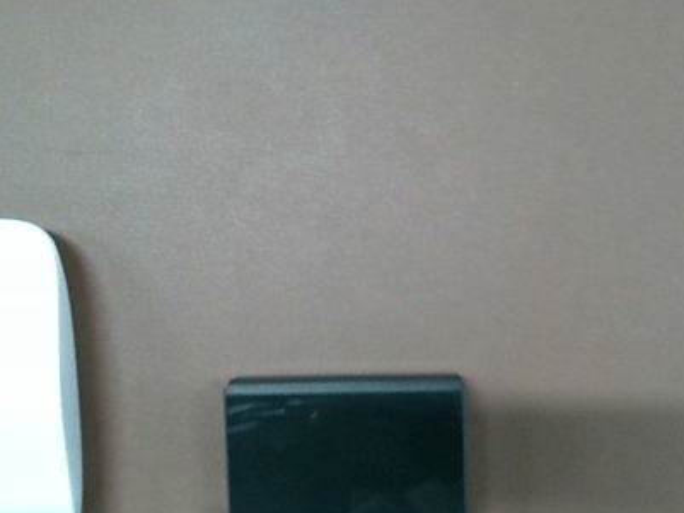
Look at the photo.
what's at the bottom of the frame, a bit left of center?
A dark, glossy rectangular object, cut off by the bottom edge.
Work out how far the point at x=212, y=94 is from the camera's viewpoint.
217 mm.
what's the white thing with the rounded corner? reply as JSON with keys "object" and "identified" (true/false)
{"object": "smooth white object with a rounded corner, only partly in view", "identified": false}
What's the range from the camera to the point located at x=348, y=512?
190 mm.
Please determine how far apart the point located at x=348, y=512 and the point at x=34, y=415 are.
94 mm.
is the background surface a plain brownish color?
Yes, it's a plain grayish brown.
